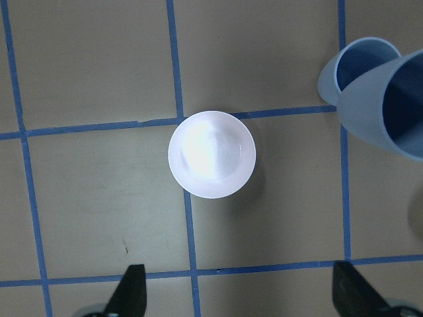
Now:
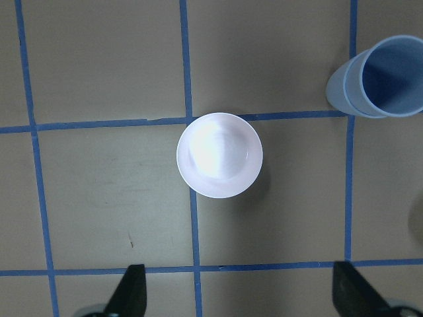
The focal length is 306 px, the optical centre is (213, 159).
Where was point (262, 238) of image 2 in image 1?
[259, 238]
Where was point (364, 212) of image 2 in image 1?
[362, 208]
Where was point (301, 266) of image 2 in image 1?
[300, 266]
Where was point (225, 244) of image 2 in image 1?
[222, 246]
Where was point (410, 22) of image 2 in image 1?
[399, 14]
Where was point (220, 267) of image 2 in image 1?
[218, 271]
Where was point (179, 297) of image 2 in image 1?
[177, 303]
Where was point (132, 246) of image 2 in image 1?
[127, 251]
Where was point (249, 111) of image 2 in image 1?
[241, 109]
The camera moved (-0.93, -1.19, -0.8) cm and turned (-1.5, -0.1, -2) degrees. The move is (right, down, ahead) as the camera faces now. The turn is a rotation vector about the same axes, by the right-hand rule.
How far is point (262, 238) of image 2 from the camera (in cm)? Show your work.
In image 1: (259, 238)
Lens distortion: small
Corrected for the turn = (259, 238) rotated by (1.5, 0.1, 2) degrees = (257, 231)
Disparity in y = 231 - 238 = -7 px, too small to triangulate
Depth: about 48.3 cm
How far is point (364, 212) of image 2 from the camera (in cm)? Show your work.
In image 1: (362, 208)
Lens distortion: small
Corrected for the turn = (362, 208) rotated by (1.5, 0.1, 2) degrees = (360, 205)
Disparity in y = 205 - 212 = -7 px, too small to triangulate
Depth: about 47.3 cm
